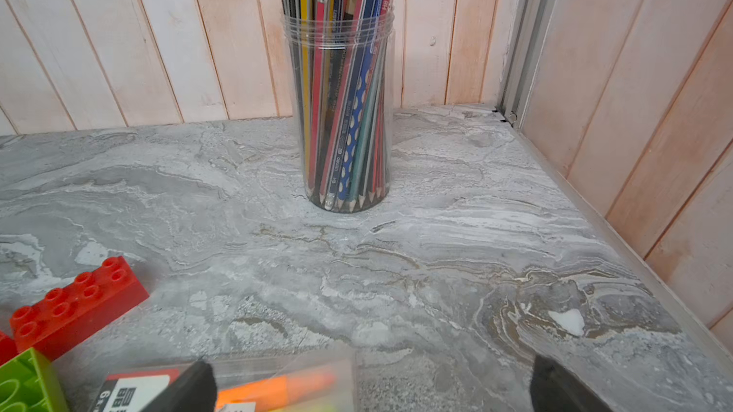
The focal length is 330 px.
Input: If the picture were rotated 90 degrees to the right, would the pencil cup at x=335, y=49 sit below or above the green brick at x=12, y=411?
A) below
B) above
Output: A
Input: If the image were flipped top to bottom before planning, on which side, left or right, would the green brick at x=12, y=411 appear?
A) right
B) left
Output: B
